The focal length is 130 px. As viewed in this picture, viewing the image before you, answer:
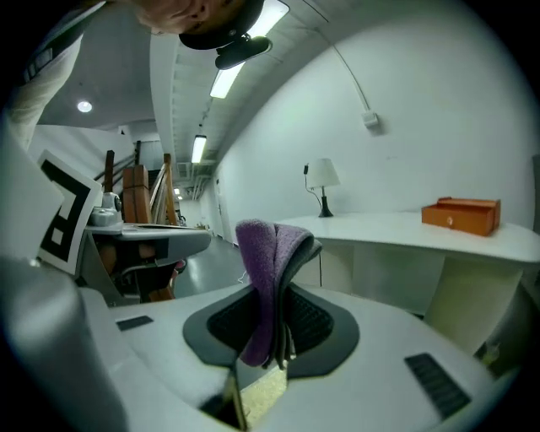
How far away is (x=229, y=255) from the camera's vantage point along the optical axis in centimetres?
239.2

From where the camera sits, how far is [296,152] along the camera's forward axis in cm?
108.1

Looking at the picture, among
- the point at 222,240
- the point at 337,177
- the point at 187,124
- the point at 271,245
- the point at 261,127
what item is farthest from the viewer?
the point at 222,240

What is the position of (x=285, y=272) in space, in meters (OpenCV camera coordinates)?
(0.010, 0.040, 0.091)

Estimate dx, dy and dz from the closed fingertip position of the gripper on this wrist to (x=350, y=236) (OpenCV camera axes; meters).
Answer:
(0.254, 0.004, 0.258)

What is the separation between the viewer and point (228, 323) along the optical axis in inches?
2.40

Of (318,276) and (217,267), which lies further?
(217,267)

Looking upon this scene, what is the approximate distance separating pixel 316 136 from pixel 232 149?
6.051 ft

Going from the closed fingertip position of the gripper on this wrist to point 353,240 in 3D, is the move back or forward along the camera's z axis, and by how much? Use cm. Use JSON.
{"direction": "forward", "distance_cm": 23.2}

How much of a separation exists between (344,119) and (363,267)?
1051 mm

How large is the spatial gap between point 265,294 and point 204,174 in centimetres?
463.0

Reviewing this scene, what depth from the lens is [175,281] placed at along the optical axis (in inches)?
58.52

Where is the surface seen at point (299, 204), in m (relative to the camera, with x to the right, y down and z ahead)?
(0.258, -0.131, 1.172)

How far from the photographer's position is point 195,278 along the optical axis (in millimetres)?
1575

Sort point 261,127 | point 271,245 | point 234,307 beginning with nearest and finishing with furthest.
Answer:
point 234,307
point 271,245
point 261,127

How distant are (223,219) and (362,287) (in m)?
3.319

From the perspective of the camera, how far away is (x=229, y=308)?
0.206 ft

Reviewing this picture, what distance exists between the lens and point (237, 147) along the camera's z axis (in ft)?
6.632

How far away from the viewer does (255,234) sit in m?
0.095

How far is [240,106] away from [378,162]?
7.253 feet

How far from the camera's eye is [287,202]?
130.3cm

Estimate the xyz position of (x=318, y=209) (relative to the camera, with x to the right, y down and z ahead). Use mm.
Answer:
(382, -74, 1018)

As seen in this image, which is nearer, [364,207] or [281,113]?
[364,207]

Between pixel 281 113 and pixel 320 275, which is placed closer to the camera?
pixel 320 275

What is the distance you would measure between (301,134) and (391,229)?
102.6 centimetres

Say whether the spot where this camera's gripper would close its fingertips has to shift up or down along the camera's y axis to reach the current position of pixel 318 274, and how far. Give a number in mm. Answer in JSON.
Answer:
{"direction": "down", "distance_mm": 198}

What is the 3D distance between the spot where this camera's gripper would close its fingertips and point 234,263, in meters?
2.107
